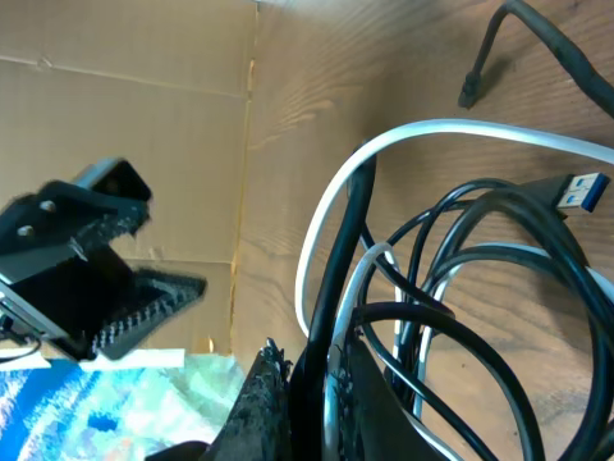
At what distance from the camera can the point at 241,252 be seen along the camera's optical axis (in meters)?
0.916

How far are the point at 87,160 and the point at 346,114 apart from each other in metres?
0.640

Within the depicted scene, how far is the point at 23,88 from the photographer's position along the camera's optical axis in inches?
31.30

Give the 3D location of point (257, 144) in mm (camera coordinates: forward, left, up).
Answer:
(824, 98, 172)

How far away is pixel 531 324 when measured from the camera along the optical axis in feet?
0.671

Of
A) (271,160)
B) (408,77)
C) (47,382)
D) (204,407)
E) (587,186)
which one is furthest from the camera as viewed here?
(204,407)

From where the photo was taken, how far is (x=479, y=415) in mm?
233

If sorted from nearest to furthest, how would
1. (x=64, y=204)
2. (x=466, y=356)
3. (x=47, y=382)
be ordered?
(x=64, y=204)
(x=466, y=356)
(x=47, y=382)

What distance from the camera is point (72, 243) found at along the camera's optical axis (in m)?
0.206

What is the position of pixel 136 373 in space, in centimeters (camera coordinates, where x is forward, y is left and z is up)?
(90.5, 37.7, -31.5)

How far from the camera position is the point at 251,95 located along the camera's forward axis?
0.930 metres

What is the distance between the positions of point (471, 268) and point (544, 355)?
0.063 m

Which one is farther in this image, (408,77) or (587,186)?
(408,77)

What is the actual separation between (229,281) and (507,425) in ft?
2.612

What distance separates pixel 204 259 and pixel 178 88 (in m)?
0.377

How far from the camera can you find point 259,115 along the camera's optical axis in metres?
0.842

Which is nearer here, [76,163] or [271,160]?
[271,160]

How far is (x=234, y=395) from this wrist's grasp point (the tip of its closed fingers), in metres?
0.979

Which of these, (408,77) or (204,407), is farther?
(204,407)

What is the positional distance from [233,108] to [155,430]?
75.1cm

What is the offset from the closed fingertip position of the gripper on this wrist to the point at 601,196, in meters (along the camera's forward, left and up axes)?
(0.081, -0.127, 0.049)

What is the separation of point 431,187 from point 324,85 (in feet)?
0.875

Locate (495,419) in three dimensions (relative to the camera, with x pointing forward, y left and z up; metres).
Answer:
(0.221, -0.100, -0.100)

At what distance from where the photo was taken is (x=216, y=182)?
3.052ft

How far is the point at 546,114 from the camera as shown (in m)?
0.204

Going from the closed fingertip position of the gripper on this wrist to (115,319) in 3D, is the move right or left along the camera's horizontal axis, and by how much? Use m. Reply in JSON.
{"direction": "left", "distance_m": 0.118}

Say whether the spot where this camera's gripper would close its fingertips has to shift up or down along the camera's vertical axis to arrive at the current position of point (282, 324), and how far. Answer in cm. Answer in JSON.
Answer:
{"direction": "down", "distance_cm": 10.0}
